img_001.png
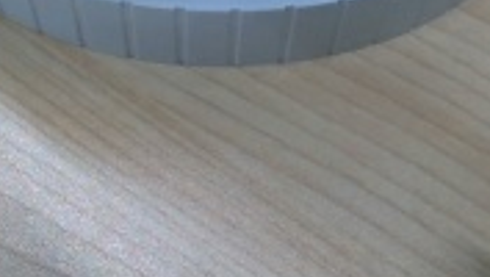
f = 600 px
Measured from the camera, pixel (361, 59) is 12.6 centimeters away.
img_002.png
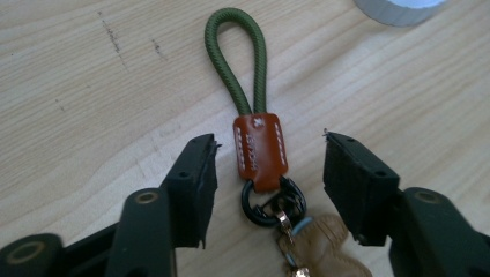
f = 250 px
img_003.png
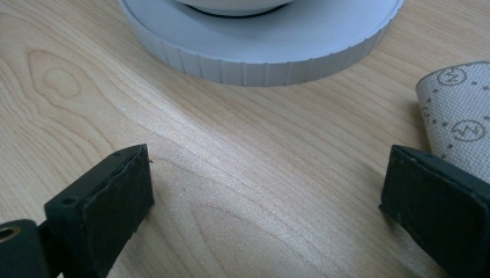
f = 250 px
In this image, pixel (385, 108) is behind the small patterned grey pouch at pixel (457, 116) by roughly 2.6 centimeters.
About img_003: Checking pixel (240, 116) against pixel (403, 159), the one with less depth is pixel (403, 159).
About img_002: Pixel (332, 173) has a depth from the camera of 9.4 centimeters.
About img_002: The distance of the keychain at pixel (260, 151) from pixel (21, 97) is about 13.7 centimeters.
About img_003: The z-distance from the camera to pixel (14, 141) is 10.8 centimeters.
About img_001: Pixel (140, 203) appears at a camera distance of 10.5 centimeters.
